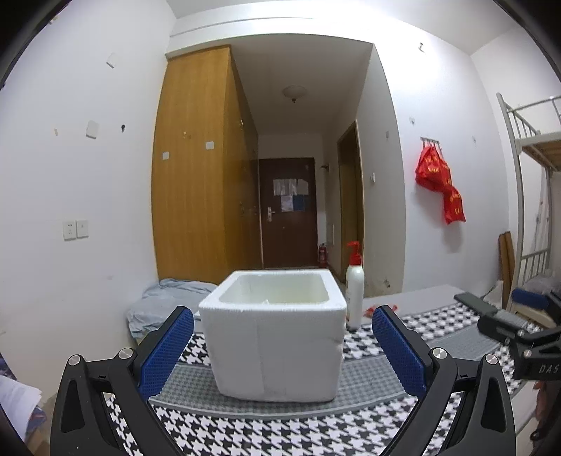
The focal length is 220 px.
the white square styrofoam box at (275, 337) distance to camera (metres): 0.24
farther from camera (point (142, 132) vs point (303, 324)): point (142, 132)
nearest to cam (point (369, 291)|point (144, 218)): point (144, 218)
